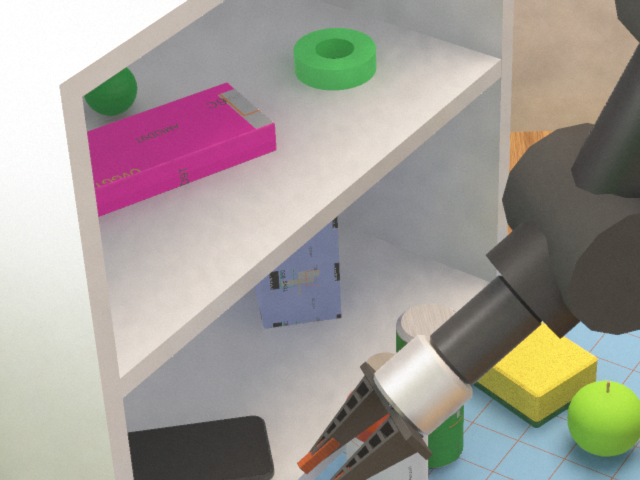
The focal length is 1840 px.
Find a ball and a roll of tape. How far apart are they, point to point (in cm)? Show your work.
Ball: at (113, 94), depth ≈ 142.9 cm
Roll of tape: at (335, 59), depth ≈ 147.7 cm
Gap across the image ≈ 17.6 cm
Depth gap = 147.7 - 142.9 = 4.8 cm
Straight-line distance = sqrt(gap across the image^2 + depth gap^2) = sqrt(17.6^2 + 4.8^2) = 18.2 cm
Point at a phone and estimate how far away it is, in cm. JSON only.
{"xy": [203, 451], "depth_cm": 147.0}
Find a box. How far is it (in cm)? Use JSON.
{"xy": [175, 145], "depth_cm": 137.3}
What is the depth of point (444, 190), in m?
1.621
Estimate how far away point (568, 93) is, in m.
1.931
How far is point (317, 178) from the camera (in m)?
1.376
